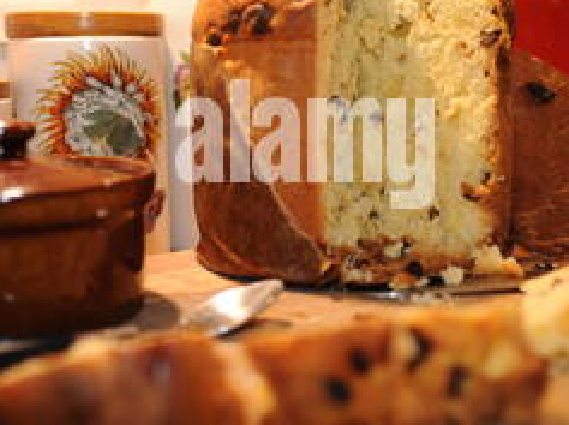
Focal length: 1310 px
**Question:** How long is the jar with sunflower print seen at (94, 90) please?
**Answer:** around 129 mm

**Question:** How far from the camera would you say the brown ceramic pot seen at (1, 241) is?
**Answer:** around 476 mm

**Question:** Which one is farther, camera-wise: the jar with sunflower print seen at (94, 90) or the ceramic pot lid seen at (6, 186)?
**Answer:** the jar with sunflower print

